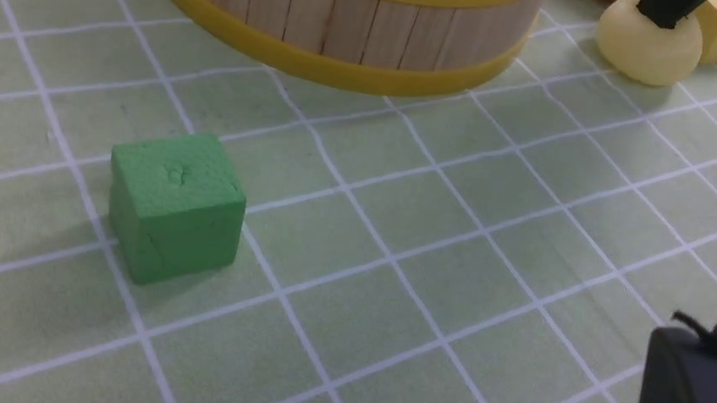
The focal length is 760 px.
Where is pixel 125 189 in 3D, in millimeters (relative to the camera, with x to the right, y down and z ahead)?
(-74, -4, 248)

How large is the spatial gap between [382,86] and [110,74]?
11.9cm

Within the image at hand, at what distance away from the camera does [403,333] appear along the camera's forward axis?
0.903 feet

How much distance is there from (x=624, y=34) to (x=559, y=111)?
2.54 inches

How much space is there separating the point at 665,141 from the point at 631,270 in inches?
4.11

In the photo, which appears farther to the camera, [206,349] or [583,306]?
[583,306]

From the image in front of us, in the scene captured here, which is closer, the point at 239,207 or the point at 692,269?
the point at 239,207

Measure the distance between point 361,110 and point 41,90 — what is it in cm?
13.3

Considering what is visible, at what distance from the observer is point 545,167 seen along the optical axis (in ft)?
1.175

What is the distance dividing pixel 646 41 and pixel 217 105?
0.764 ft

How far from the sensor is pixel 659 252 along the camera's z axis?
1.108 feet

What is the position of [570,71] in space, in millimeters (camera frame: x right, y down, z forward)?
(118, -72, 419)

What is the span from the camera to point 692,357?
10.2 centimetres

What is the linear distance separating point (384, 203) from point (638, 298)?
0.374 ft

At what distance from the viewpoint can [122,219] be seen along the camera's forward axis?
260mm

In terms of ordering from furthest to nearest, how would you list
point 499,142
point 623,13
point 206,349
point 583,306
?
point 623,13 → point 499,142 → point 583,306 → point 206,349

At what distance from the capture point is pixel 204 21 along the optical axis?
358 millimetres

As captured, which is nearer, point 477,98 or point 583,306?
point 583,306

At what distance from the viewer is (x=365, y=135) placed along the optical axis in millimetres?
340

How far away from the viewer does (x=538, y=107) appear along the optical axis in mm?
388

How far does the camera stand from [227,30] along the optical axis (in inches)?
13.90

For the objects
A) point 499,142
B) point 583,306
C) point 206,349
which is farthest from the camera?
point 499,142

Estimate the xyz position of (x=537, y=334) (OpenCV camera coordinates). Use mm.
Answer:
(68, 51, 290)
